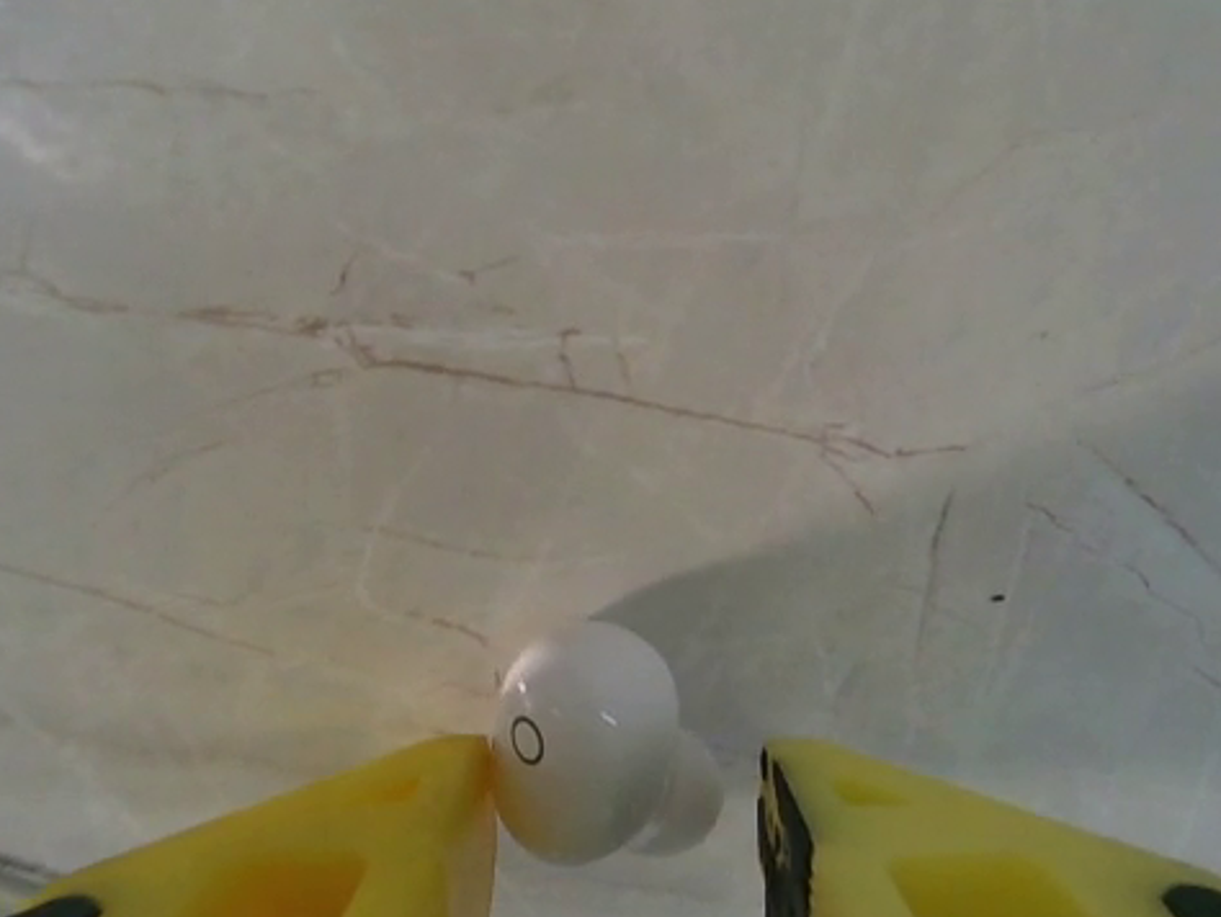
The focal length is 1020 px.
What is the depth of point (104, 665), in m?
0.086
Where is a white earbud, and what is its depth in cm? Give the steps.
Position in the image: (586, 743)
Edges: (589, 623), (617, 850)
Apparent span = √((617 − 589)² + (850 − 623)²) = 229 px
Physical span ≈ 2.0 cm
Depth = focal length × physical span / apparent span = 1020 × 2.0 / 229 = 8.9 cm
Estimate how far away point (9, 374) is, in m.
0.074
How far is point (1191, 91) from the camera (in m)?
0.080
